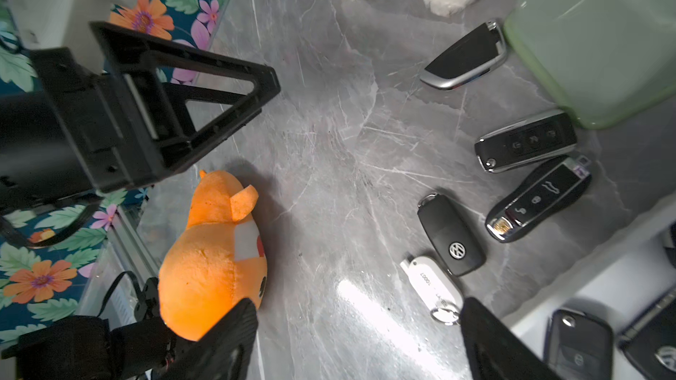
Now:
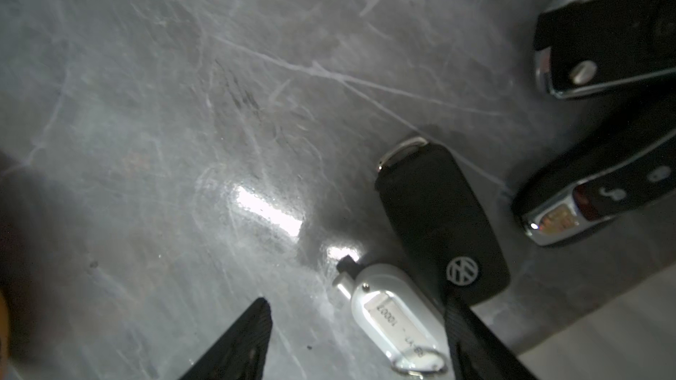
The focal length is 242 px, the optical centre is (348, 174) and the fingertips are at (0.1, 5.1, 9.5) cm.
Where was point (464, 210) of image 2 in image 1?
[454, 220]
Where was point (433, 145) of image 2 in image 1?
[440, 195]
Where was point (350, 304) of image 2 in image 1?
[408, 273]
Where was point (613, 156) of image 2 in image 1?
[516, 194]
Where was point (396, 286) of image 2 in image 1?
[430, 263]
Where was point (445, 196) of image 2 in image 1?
[445, 214]
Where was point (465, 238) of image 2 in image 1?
[456, 233]
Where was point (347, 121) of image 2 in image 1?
[406, 188]
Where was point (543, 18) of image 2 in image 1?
[475, 144]
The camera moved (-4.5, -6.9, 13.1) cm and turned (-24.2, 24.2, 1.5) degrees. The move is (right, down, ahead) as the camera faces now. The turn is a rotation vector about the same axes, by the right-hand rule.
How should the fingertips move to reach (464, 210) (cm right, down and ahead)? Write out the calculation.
Same point in image 1: (454, 220)
Lens distortion: small
Without the rotation = (454, 220) rotated by (24.2, -24.2, -1.5) degrees = (345, 114)
Disparity in x = 345 - 464 = -119 px
Pixels from centre = 345 - 348 = -3 px
Depth = (focal length · move right - pixels from centre · move ahead) / disparity = (242 · (-4.5) - (-3) · 13.1) / (-119) = (-1089 - (-39.3)) / (-119) = -1049.7 / (-119) = 8.8 cm
Right of the camera = (x - centre x) · depth / focal length = (464 - 348) · 8.8 / 242 = 4.2 cm
Down from the camera = (y - centre y) · depth / focal length = (210 - 174) · 8.8 / 242 = 1.3 cm
From the fingertips = (right, down, depth) - fingertips = (4.2, 1.3, 8.8) - (0.1, 5.1, 9.5) = (4.1, -3.8, -0.7) cm
Is that point where the fingertips would close? no
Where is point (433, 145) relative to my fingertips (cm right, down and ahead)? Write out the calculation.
Same point in image 1: (440, 195)
Lens distortion: small
Without the rotation = (440, 195) rotated by (24.2, -24.2, -1.5) degrees = (333, 89)
Disparity in x = 333 - 433 = -100 px
Pixels from centre = 333 - 348 = -15 px
Depth = (focal length · move right - pixels from centre · move ahead) / disparity = (242 · (-4.5) - (-15) · 13.1) / (-100) = (-1089 - (-196.5)) / (-100) = -892.5 / (-100) = 8.9 cm
Right of the camera = (x - centre x) · depth / focal length = (433 - 348) · 8.9 / 242 = 3.1 cm
Down from the camera = (y - centre y) · depth / focal length = (145 - 174) · 8.9 / 242 = -1.1 cm
From the fingertips = (right, down, depth) - fingertips = (3.1, -1.1, 8.9) - (0.1, 5.1, 9.5) = (3.0, -6.2, -0.6) cm
Is that point where the fingertips would close? no
